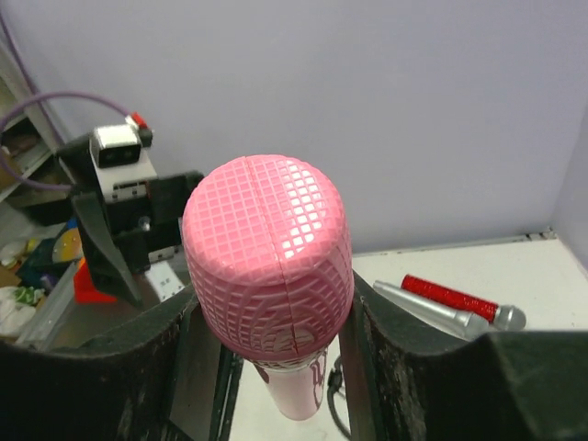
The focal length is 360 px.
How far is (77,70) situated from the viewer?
684 mm

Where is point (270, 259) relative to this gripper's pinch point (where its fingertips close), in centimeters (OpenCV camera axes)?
(0.1, -1.2, -7.6)

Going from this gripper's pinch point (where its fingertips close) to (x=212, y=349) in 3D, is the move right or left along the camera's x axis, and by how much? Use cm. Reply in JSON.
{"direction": "left", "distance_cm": 1.9}

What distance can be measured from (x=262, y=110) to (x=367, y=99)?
0.679 ft

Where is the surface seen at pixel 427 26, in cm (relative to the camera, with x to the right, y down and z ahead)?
(22.5, -33.7, 61.3)

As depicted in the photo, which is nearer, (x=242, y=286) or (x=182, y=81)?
(x=242, y=286)

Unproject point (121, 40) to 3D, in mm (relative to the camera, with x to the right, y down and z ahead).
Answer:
(-316, -329, 646)

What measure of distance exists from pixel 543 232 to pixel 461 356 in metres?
1.002

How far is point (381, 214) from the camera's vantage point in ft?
2.851

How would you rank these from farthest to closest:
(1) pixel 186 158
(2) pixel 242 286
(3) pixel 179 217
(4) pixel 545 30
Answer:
(1) pixel 186 158, (4) pixel 545 30, (3) pixel 179 217, (2) pixel 242 286

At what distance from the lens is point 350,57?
2.135 feet

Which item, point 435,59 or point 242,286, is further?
point 435,59

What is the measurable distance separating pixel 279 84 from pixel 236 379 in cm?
58.3

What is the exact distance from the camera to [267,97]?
0.703 m

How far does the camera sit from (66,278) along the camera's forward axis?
1.056 metres

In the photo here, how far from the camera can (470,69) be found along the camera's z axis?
653 millimetres

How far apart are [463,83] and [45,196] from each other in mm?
2628

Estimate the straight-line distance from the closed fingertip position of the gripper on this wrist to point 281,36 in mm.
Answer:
596

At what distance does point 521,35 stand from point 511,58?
0.122 feet

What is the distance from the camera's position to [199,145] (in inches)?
30.60

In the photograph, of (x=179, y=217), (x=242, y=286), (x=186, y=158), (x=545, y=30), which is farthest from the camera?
(x=186, y=158)

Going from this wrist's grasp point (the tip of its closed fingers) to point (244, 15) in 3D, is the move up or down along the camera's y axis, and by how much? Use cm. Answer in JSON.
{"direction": "up", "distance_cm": 37.4}

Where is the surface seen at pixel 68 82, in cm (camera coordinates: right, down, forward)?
(-44.8, -27.5, 70.0)

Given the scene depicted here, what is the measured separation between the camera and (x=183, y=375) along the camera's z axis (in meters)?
0.082

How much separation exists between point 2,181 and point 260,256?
250.7cm

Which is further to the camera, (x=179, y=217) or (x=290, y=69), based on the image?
(x=290, y=69)

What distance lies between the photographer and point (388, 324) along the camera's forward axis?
8.2 cm
